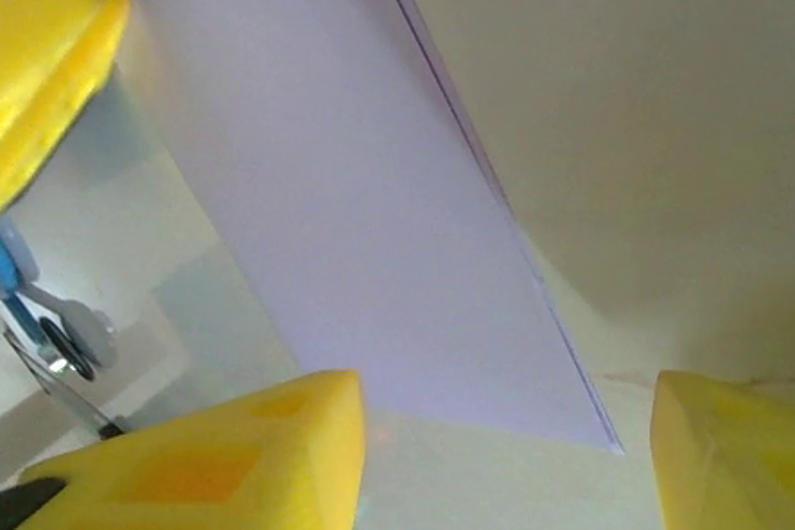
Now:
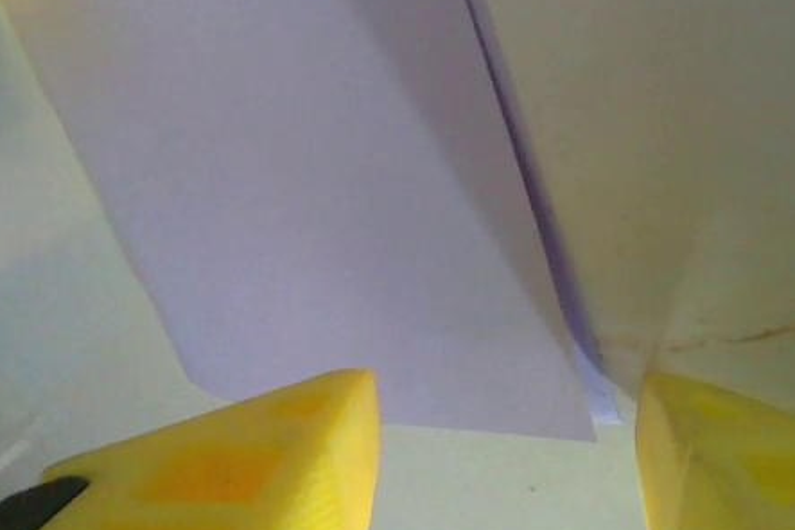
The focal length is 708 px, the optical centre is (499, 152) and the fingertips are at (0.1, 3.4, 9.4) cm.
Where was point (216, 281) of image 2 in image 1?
[309, 297]
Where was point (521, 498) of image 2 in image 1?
[580, 499]
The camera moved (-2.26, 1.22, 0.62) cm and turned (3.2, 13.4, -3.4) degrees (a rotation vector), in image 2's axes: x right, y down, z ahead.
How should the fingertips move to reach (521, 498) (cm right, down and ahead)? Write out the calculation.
In image 1: (580, 499)
Lens distortion: small
With the camera's turn undone = (580, 499) rotated by (-3.2, -13.4, 3.4) degrees = (391, 551)
Shift in x = 391 - 521 = -130 px
Pixels from centre = 391 - 499 = -108 px
Depth = (focal length × move right - pixels from centre × move ahead) / shift = (708 × (-2.26) - (-108) × 0.62) / (-130) = (-1600.08 - (-66.96)) / (-130) = -1533.12 / (-130) = 11.8 cm
Right of the camera = (x - centre x) × depth / focal length = (521 - 499) × 11.8 / 708 = 0.4 cm
Down from the camera = (y - centre y) × depth / focal length = (498 - 152) × 11.8 / 708 = 5.8 cm
Offset = (right, down, depth) - fingertips = (0.4, 5.8, 11.8) - (0.1, 3.4, 9.4) = (0.3, 2.4, 2.4) cm
Between the fingers? no
